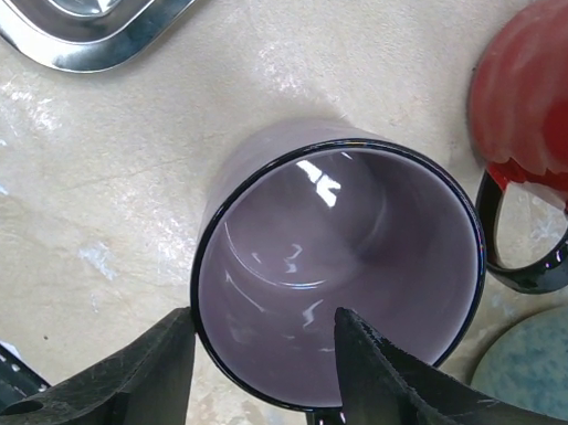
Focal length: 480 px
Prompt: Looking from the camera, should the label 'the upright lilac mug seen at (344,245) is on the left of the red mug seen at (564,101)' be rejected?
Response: No

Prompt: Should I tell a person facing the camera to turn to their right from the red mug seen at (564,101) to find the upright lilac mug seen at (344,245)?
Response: Yes

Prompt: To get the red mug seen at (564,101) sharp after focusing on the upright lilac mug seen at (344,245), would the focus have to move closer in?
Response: Yes

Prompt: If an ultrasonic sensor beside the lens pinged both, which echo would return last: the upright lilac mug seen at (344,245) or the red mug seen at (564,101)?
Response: The upright lilac mug

